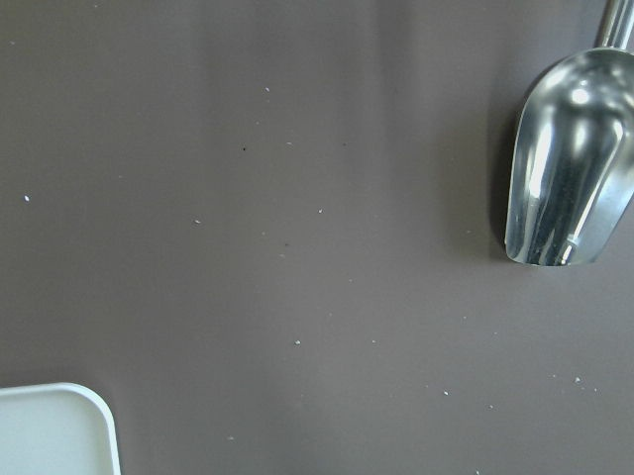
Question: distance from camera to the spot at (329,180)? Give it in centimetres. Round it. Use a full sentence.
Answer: From the viewpoint of this photo, the spot at (329,180) is 32 cm away.

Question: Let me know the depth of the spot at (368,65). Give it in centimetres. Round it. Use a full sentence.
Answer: The depth of the spot at (368,65) is 32 cm.

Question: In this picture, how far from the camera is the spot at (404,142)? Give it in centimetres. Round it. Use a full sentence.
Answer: Seen from the camera, the spot at (404,142) lies at a depth of 33 cm.

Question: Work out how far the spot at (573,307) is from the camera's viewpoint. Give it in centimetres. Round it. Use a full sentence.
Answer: Along the camera's viewing axis, the spot at (573,307) is 35 cm out.

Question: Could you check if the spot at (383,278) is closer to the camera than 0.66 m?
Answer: Yep.

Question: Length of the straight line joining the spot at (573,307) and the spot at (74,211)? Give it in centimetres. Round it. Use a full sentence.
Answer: The distance separating the spot at (573,307) and the spot at (74,211) is roughly 37 cm.

